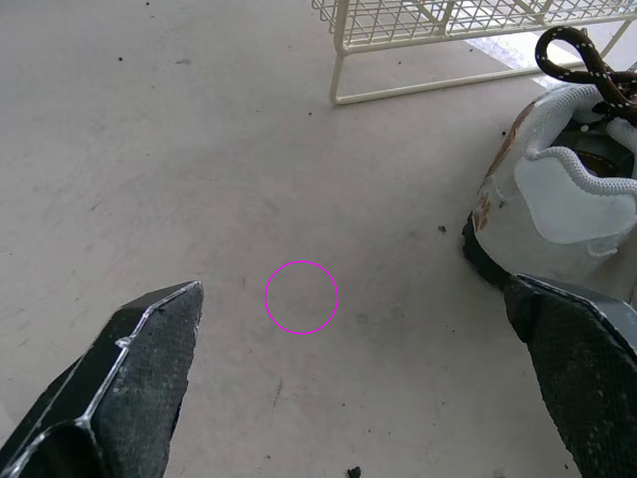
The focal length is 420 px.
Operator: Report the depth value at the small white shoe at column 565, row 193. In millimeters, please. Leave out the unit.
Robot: 151
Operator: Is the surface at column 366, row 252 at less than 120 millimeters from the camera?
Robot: Nope
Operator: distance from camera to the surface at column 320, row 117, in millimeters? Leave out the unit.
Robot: 227
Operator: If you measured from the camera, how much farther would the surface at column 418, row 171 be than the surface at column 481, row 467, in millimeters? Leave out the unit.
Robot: 78
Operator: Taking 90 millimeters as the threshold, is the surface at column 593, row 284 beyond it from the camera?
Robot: Yep
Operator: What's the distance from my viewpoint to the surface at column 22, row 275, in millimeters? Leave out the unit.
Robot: 161
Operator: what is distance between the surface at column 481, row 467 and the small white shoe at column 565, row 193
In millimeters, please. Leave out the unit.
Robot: 99
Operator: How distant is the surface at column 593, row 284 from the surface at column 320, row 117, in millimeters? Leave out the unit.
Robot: 153
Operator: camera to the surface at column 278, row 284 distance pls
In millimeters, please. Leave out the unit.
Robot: 168
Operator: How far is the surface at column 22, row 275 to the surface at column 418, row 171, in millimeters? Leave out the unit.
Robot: 178
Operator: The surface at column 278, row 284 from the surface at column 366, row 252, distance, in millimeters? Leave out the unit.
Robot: 40
